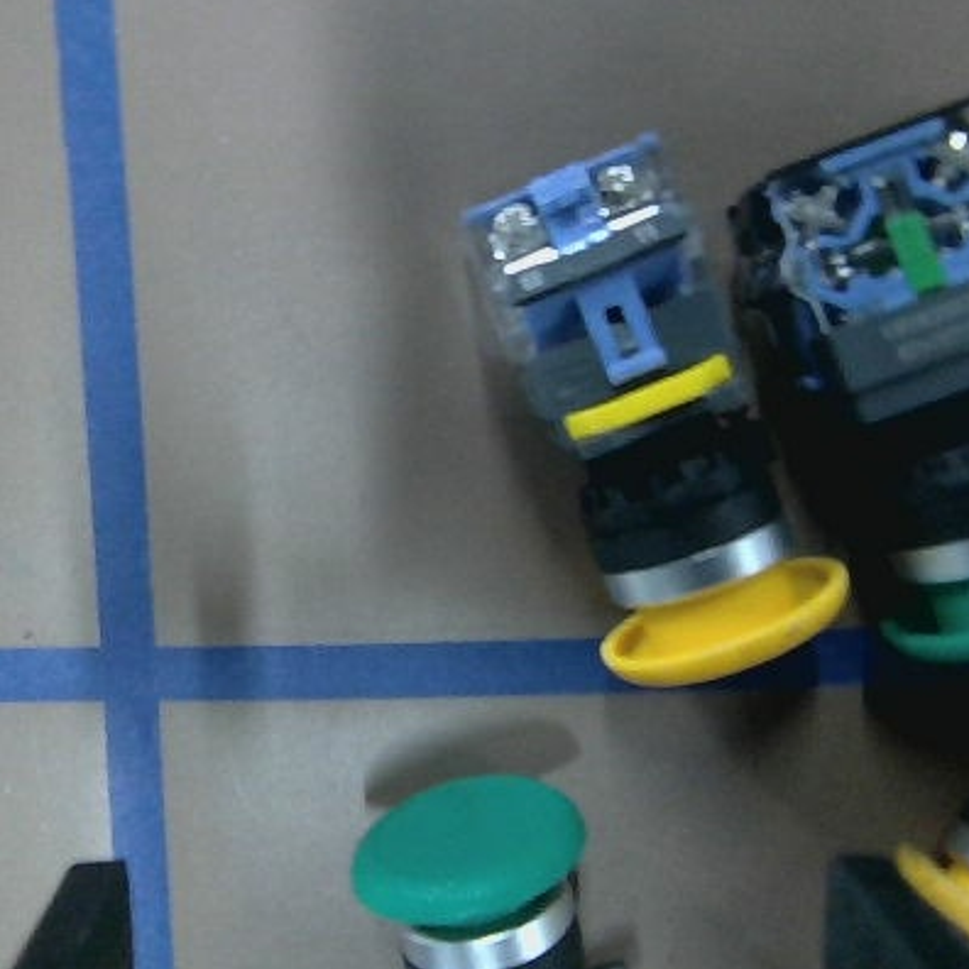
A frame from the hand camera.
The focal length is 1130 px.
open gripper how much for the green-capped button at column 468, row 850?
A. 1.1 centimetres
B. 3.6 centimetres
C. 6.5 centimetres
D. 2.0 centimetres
B. 3.6 centimetres
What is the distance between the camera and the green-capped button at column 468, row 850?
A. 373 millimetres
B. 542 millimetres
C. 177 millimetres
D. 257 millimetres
C. 177 millimetres
